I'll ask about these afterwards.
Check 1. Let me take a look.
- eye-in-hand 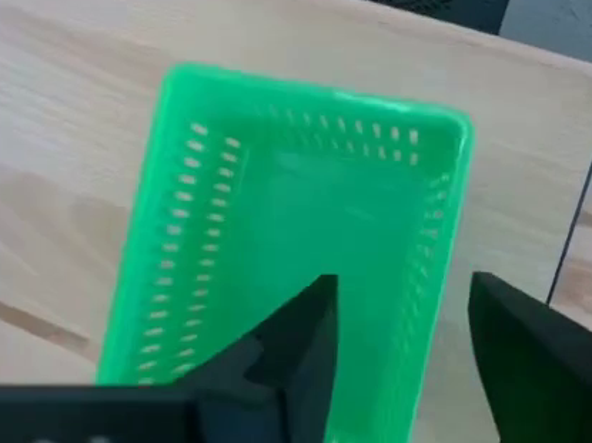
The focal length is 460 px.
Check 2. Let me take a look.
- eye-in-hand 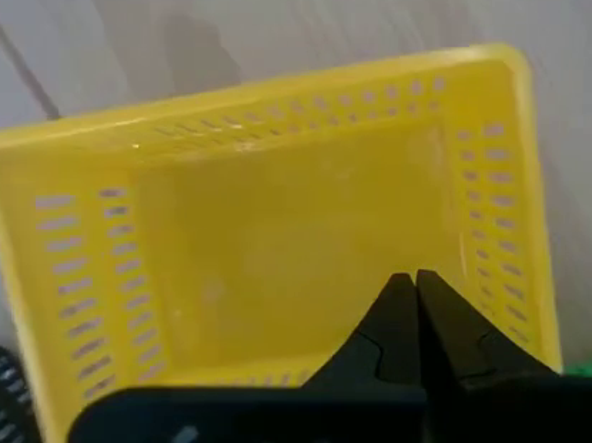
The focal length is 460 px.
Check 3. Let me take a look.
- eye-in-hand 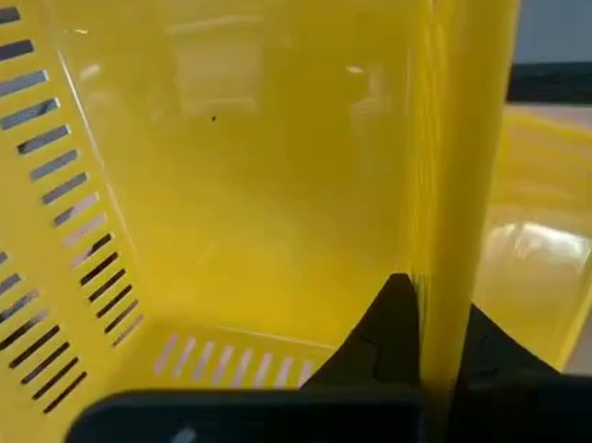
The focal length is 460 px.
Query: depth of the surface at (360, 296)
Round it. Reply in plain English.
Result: I'd say 20 centimeters.
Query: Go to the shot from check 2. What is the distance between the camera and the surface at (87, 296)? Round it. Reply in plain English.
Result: Around 17 centimeters.
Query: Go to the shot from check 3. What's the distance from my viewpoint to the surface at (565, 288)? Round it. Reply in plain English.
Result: Around 30 centimeters.
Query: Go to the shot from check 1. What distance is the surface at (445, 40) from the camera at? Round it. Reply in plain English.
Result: The camera is 21 centimeters from the surface at (445, 40).
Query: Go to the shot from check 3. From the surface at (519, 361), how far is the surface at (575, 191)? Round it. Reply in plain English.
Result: Roughly 31 centimeters.
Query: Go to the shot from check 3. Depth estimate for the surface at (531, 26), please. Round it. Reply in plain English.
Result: About 144 centimeters from the camera.
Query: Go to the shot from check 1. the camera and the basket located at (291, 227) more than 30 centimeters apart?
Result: no
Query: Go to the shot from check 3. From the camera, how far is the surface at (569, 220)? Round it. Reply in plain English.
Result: Maybe 31 centimeters.
